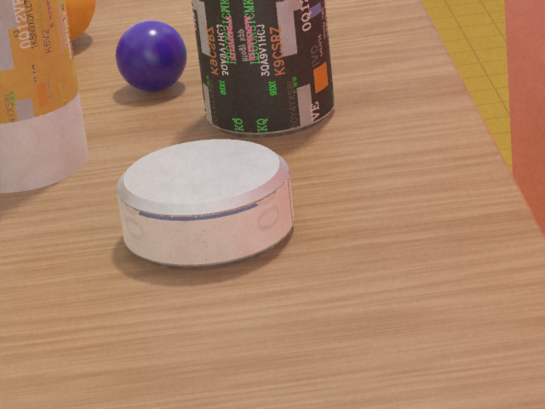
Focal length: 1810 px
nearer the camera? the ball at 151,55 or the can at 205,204 the can
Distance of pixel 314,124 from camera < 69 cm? no
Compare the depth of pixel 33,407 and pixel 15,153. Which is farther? pixel 15,153
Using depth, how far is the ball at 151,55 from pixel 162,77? about 1.6 cm
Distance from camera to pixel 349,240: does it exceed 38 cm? yes
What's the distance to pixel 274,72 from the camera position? about 98.7 cm
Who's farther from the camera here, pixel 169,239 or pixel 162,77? pixel 162,77
